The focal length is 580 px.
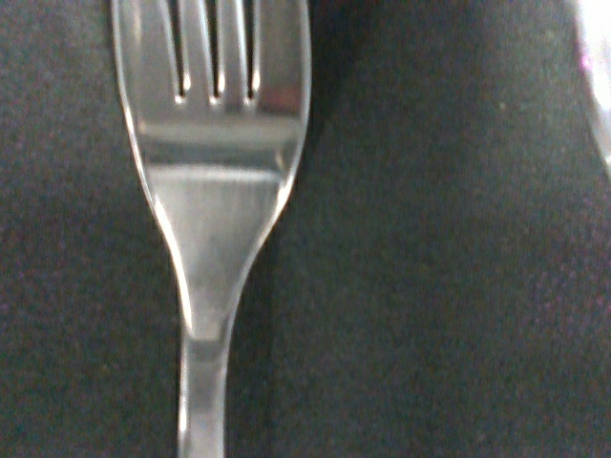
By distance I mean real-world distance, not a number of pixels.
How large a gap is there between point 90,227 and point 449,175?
2.22 inches

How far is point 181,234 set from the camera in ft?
0.291

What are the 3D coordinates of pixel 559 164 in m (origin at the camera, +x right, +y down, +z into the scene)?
(0.039, -0.010, 0.089)

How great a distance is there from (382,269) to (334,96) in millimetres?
28

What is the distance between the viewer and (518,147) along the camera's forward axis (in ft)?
0.294

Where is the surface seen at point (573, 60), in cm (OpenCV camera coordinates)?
(4.1, -2.6, 8.9)

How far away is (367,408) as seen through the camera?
0.295 feet

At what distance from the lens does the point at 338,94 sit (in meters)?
0.090

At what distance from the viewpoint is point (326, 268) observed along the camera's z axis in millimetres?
90

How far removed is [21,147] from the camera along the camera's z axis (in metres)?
0.092

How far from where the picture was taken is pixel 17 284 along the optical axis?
0.300 ft

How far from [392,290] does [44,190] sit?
0.056m

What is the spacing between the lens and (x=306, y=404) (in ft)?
0.296

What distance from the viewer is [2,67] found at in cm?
9.2

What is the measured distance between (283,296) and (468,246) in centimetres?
3.0

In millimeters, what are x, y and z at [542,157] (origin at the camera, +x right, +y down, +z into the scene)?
(36, -11, 90)

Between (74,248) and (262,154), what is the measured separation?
0.033 meters
